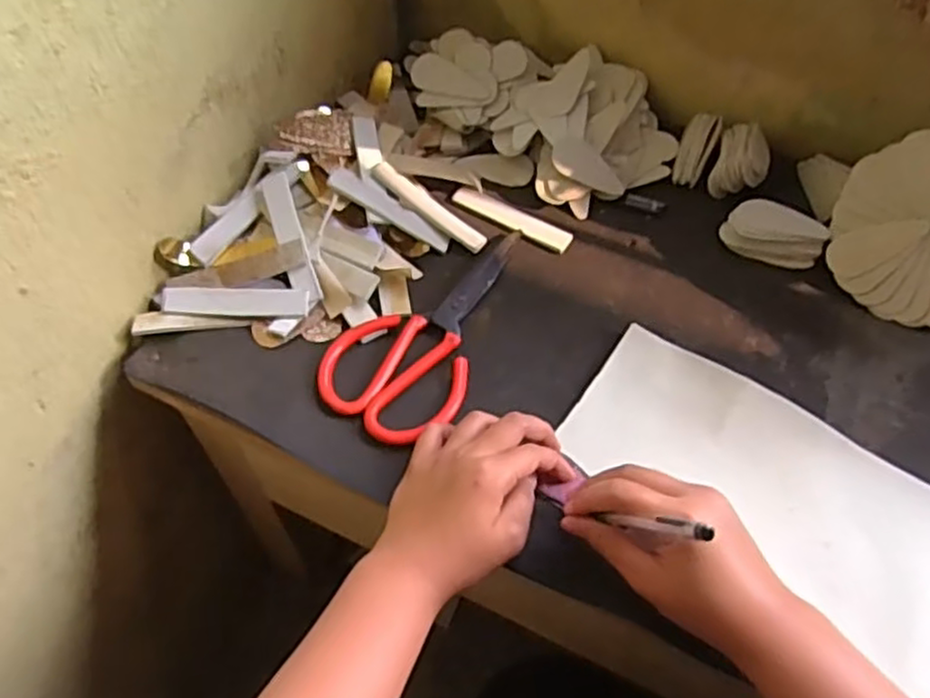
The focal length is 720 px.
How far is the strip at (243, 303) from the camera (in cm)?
53.1
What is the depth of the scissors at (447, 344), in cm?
53.0
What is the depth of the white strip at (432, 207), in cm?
57.8
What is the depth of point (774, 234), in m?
0.556
